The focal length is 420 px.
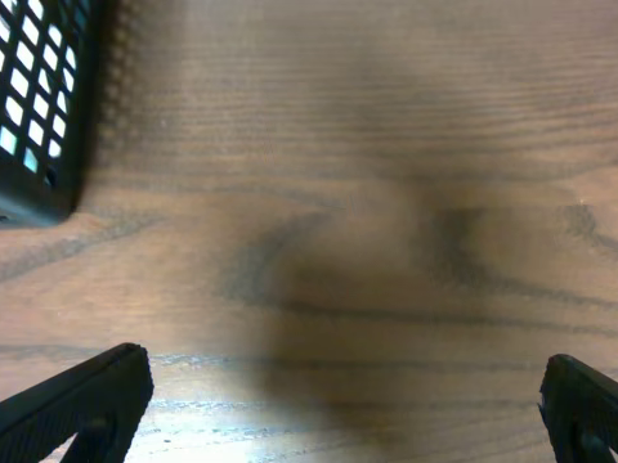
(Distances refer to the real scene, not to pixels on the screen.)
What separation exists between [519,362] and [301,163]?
139mm

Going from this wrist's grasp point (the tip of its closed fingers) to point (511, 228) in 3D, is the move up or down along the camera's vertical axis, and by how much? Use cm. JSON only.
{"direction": "up", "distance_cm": 3.6}

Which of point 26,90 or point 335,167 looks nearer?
point 26,90

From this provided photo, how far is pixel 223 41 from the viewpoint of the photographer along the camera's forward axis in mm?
236

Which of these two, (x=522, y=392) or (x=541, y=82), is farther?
(x=541, y=82)

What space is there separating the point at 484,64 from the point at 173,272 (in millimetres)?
201

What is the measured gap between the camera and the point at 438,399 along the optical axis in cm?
17.6

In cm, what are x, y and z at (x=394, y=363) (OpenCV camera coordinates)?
(3.8, 5.8, 18.2)

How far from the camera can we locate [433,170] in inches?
8.27

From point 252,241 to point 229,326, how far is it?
1.58 inches

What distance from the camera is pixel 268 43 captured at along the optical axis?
0.772ft

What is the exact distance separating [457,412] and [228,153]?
0.162 metres

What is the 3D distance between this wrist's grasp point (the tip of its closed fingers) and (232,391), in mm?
100

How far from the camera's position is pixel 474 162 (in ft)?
0.692

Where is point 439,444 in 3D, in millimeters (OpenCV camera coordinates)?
(55, 90, 171)

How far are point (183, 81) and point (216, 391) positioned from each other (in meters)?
0.158

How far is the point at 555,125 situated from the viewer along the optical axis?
21.7 centimetres

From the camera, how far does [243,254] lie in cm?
19.8

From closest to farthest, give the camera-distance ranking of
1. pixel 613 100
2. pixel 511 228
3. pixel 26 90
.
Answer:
pixel 26 90 < pixel 511 228 < pixel 613 100

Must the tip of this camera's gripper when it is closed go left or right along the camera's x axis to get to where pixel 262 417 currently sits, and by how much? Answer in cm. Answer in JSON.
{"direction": "left", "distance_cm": 2.7}

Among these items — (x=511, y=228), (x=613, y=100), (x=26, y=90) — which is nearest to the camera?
(x=26, y=90)

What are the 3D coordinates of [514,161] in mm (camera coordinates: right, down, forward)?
(108, -37, 211)

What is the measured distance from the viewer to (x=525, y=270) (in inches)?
7.60

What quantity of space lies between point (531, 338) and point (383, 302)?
70 millimetres

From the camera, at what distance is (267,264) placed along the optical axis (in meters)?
0.196

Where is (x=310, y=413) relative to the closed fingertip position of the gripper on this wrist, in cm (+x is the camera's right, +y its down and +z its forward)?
(-0.6, 4.2, 8.2)

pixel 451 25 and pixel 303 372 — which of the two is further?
pixel 451 25
